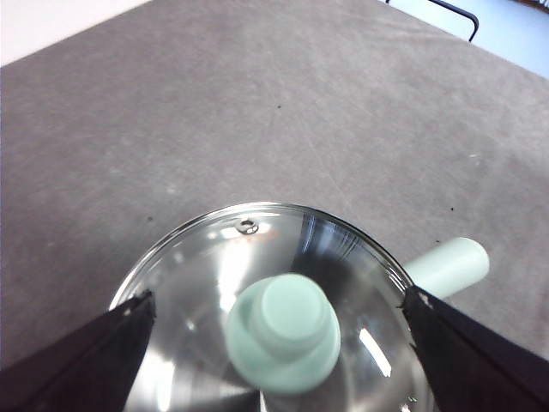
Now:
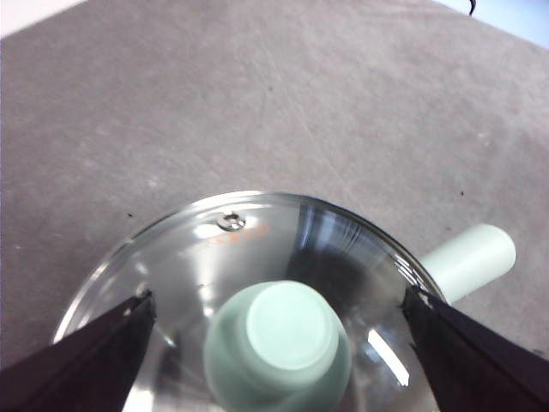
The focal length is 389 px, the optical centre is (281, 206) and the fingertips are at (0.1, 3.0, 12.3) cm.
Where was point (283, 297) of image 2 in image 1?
[289, 285]
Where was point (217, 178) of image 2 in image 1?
[229, 187]
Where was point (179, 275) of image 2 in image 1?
[202, 271]
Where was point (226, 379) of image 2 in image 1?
[244, 349]
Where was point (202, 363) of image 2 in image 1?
[223, 340]
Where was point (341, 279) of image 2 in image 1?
[337, 279]
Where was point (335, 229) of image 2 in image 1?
[334, 237]
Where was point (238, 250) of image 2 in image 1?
[252, 250]
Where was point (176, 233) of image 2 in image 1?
[201, 234]
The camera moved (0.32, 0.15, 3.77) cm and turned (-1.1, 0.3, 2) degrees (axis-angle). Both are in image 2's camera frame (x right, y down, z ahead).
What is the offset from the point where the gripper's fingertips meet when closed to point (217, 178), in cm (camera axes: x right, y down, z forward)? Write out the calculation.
Match in image 1: (229, 187)
Lens distortion: small
Corrected for the turn = (229, 187) rotated by (1.1, -0.3, -2) degrees = (226, 181)
Shift in x = 226 - 217 = 9 px, too small to triangulate
Estimated depth ≈ 37.7 cm
Right of the camera = (x - centre x) * depth / focal length = (217 - 281) * 37.7 / 389 = -6.2 cm
Down from the camera = (y - centre y) * depth / focal length = (178 - 206) * 37.7 / 389 = -2.7 cm
From the fingertips = (right, down, depth) - fingertips = (-6.2, -2.7, 37.7) - (0.1, 3.0, 12.3) = (-6.3, -5.7, 25.4) cm
Between the fingers? no
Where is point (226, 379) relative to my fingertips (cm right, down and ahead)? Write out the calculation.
Match in image 1: (244, 349)
Lens distortion: small
Corrected for the turn = (244, 349) rotated by (1.1, -0.3, -2) degrees = (247, 342)
Shift in y = 342 - 379 = -37 px
Pixels from centre = 342 - 206 = 136 px
Depth = (focal length * move down - pixels from centre * move ahead) / shift = (389 * 0.15 - 136 * 3.77) / (-37) = (58.35 - 512.72) / (-37) = -454.37 / (-37) = 12.3 cm
Right of the camera = (x - centre x) * depth / focal length = (226 - 281) * 12.3 / 389 = -1.7 cm
Down from the camera = (y - centre y) * depth / focal length = (379 - 206) * 12.3 / 389 = 5.5 cm
From the fingertips = (right, down, depth) - fingertips = (-1.7, 5.5, 12.3) - (0.1, 3.0, 12.3) = (-1.8, 2.5, 0.0) cm
Between the fingers? no
